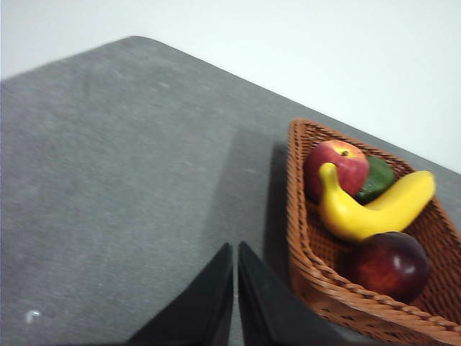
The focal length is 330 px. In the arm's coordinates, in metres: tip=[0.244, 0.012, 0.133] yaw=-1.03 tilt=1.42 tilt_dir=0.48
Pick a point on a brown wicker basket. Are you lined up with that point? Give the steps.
Brown wicker basket: pixel (302, 238)
Going straight down, the gripper lands: below the picture
Offset right in the picture ≈ 0.070 m
Offset up in the picture ≈ 0.090 m
Picture right, in the arm's axes = (cos(yaw), sin(yaw)) = (cos(-1.03), sin(-1.03)) = (0.515, -0.857)
Picture up, in the arm's axes = (-sin(yaw), cos(yaw)) = (0.857, 0.515)
Move = offset right * picture right + offset up * picture up = 0.070 * (0.515, -0.857) + 0.090 * (0.857, 0.515) = (0.113, -0.014) m
New position = tip + move = (0.244, 0.012) + (0.113, -0.014) = (0.357, -0.002) m
Length of the move = sqrt(0.113^2 + (-0.014)^2) = 0.114 m
Lined up (within 0.02 m)? 0.114 >= 0.02, so no
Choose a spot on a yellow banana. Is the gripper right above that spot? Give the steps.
Yellow banana: pixel (374, 209)
Going straight down, the gripper lands: below the picture
Offset right in the picture ≈ 0.172 m
Offset up in the picture ≈ 0.182 m
Picture right, in the arm's axes = (cos(yaw), sin(yaw)) = (cos(-1.03), sin(-1.03)) = (0.515, -0.857)
Picture up, in the arm's axes = (-sin(yaw), cos(yaw)) = (0.857, 0.515)
Move = offset right * picture right + offset up * picture up = 0.172 * (0.515, -0.857) + 0.182 * (0.857, 0.515) = (0.245, -0.054) m
New position = tip + move = (0.244, 0.012) + (0.245, -0.054) = (0.489, -0.042) m
Length of the move = sqrt(0.245^2 + (-0.054)^2) = 0.251 m
Lined up (within 0.02 m)? 0.251 >= 0.02, so no
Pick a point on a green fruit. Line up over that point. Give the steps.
Green fruit: pixel (378, 176)
Going straight down, the gripper lands: below the picture
Offset right in the picture ≈ 0.196 m
Offset up in the picture ≈ 0.244 m
Picture right, in the arm's axes = (cos(yaw), sin(yaw)) = (cos(-1.03), sin(-1.03)) = (0.515, -0.857)
Picture up, in the arm's axes = (-sin(yaw), cos(yaw)) = (0.857, 0.515)
Move = offset right * picture right + offset up * picture up = 0.196 * (0.515, -0.857) + 0.244 * (0.857, 0.515) = (0.310, -0.042) m
New position = tip + move = (0.244, 0.012) + (0.310, -0.042) = (0.554, -0.030) m
Length of the move = sqrt(0.310^2 + (-0.042)^2) = 0.313 m
Lined up before the move (within 0.02 m)? 0.313 >= 0.02, so no
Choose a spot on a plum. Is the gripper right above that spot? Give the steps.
Plum: pixel (390, 264)
Going straight down, the gripper lands: below the picture
Offset right in the picture ≈ 0.147 m
Offset up in the picture ≈ 0.094 m
Picture right, in the arm's axes = (cos(yaw), sin(yaw)) = (cos(-1.03), sin(-1.03)) = (0.515, -0.857)
Picture up, in the arm's axes = (-sin(yaw), cos(yaw)) = (0.857, 0.515)
Move = offset right * picture right + offset up * picture up = 0.147 * (0.515, -0.857) + 0.094 * (0.857, 0.515) = (0.156, -0.078) m
New position = tip + move = (0.244, 0.012) + (0.156, -0.078) = (0.400, -0.066) m
Length of the move = sqrt(0.156^2 + (-0.078)^2) = 0.174 m
Lined up (within 0.02 m)? 0.174 >= 0.02, so no
